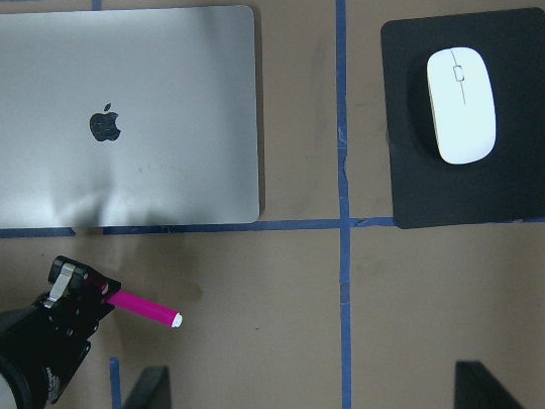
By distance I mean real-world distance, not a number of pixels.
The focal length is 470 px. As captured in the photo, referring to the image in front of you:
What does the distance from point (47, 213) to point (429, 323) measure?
41.2 cm

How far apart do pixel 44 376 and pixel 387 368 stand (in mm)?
334

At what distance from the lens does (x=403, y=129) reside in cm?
47.4

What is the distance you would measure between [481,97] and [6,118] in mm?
469

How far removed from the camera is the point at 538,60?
18.36 inches

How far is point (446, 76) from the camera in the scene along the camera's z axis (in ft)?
1.47

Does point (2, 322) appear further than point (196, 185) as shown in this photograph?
No

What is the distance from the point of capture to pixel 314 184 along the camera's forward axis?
48.1cm

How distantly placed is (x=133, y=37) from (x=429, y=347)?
440 millimetres

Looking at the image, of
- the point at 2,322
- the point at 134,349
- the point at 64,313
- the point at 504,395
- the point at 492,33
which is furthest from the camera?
the point at 134,349

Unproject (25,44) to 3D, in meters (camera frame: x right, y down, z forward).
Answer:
(-0.246, -0.159, 0.467)

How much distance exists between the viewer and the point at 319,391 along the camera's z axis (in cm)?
50.1

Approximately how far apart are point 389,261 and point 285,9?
0.903 feet

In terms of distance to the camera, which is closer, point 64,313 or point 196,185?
point 64,313

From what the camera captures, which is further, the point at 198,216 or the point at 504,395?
the point at 198,216

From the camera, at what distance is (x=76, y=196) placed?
480mm

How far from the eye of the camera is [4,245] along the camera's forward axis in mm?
491

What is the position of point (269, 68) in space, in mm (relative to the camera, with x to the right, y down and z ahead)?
(-2, -136, 470)

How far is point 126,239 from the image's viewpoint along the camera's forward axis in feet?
1.60

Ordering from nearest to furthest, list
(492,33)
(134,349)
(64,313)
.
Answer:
1. (64,313)
2. (492,33)
3. (134,349)

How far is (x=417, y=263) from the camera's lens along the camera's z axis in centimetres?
48.7

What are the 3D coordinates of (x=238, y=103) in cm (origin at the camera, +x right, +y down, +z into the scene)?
(-3.4, -10.1, 46.9)

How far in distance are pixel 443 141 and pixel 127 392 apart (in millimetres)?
417
